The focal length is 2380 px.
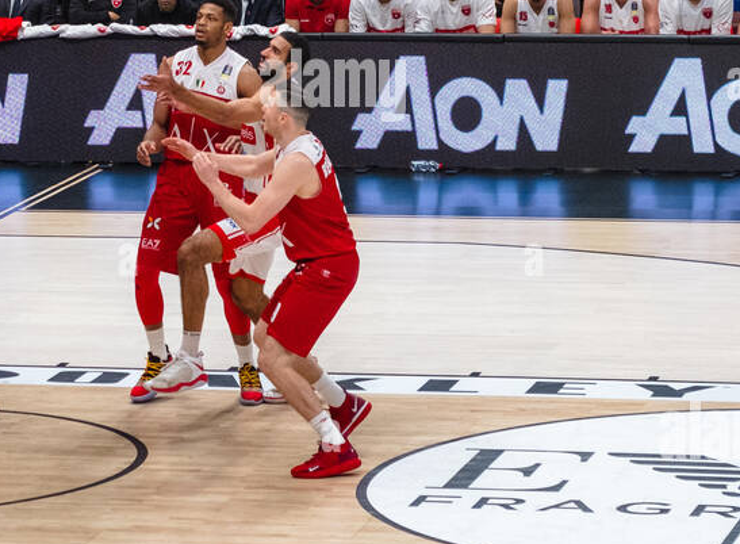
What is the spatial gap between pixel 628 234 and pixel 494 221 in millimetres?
1035

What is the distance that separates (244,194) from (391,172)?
6417 millimetres

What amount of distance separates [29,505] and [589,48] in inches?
345

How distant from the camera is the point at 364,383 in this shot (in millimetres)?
12603

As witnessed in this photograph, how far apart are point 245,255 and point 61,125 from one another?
7.26 m

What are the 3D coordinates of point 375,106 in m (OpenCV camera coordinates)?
(0.04, -1.29, 18.48)

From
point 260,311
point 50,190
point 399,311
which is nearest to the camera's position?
point 260,311

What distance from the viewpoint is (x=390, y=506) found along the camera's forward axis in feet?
34.5

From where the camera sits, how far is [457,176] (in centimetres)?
1842

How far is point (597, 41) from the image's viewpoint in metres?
18.2

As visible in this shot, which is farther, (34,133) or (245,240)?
(34,133)

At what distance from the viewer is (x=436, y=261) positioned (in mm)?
15448

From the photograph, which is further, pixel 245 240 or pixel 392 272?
pixel 392 272

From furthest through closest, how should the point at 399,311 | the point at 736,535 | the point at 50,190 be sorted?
the point at 50,190 → the point at 399,311 → the point at 736,535

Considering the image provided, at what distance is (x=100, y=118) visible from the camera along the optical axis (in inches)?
735

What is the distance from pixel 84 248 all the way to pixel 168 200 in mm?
3768

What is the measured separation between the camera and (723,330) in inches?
537

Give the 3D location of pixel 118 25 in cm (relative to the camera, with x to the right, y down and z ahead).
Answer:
(-197, -194, 1855)

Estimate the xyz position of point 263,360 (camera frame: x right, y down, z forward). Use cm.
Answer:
(-49, 40, 1090)

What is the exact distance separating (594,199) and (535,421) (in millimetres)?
5790

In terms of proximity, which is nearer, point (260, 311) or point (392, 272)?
point (260, 311)

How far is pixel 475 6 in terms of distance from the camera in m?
18.4

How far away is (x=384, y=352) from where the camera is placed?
1323cm
